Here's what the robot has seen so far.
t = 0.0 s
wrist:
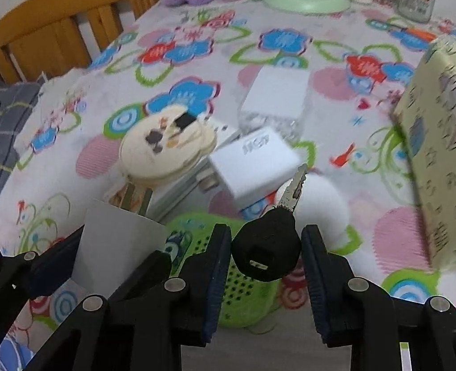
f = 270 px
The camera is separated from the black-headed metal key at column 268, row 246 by 116mm.
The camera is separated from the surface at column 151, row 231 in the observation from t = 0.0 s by 122mm.
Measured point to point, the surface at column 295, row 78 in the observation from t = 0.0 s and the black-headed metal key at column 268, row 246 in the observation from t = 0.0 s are 184mm apart.
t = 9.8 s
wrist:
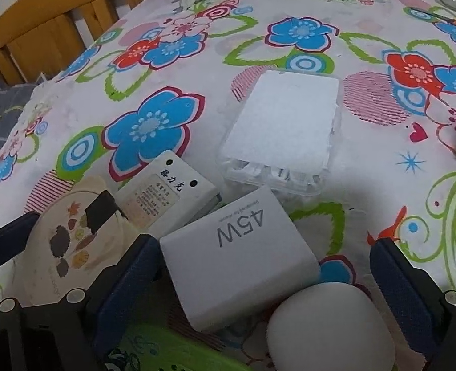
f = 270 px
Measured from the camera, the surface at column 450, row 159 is 132mm away.
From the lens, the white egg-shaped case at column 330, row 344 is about 86mm away.
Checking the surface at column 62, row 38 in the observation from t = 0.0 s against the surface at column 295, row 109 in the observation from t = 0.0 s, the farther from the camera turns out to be the surface at column 62, row 38 in the observation from t = 0.0 s.
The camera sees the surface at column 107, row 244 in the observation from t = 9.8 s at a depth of 118mm.
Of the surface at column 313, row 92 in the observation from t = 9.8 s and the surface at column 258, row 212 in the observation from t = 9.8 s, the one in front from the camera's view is the surface at column 258, row 212 in the observation from t = 9.8 s.
